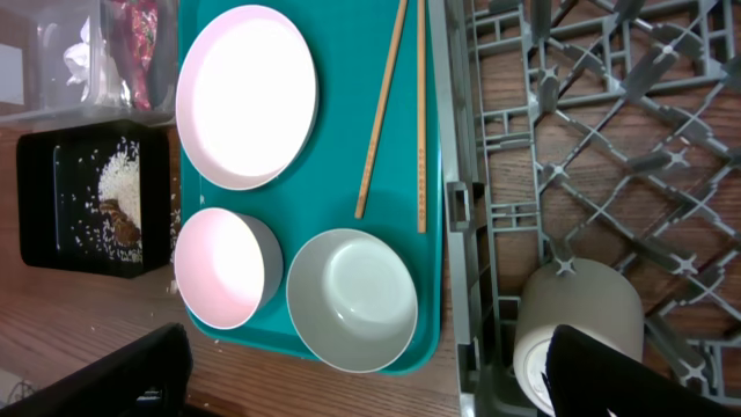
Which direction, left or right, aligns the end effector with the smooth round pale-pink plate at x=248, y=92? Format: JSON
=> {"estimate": "left"}
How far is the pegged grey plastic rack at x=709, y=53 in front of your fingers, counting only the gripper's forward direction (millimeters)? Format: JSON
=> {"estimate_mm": 181}
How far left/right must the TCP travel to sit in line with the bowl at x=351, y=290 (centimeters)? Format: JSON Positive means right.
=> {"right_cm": -1.6}
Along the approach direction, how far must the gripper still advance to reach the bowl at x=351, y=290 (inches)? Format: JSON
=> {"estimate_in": 8.6}
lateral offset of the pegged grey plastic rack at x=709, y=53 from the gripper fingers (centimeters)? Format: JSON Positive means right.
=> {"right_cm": 21.2}
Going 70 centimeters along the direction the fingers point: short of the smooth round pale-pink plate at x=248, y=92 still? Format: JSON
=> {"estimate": false}
